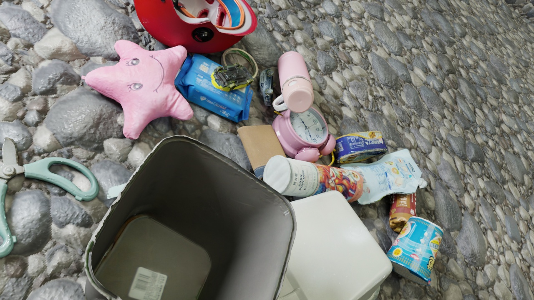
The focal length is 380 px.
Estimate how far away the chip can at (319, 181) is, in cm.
74.0
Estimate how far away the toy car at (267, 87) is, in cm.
83.8
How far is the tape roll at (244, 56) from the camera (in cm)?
84.5
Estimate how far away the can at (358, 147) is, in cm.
87.6
